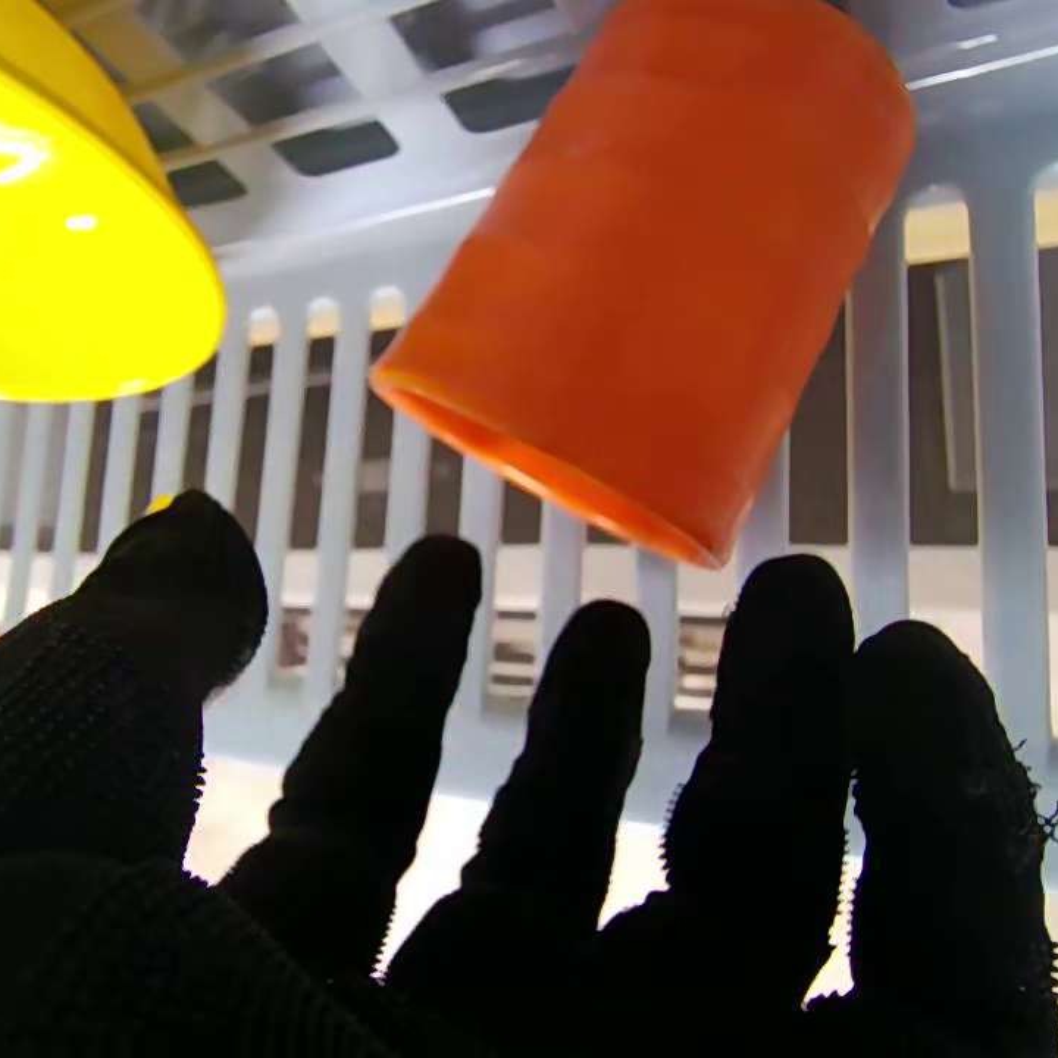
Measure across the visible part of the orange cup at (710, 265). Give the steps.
Real size ≈ 5.7 cm
Edge pixels: (513, 164), (830, 326)
Apparent size = √((830 - 513)² + (326 - 164)²) = 356 px
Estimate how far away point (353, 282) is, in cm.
21.4
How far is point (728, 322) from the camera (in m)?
0.117
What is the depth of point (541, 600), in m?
0.167
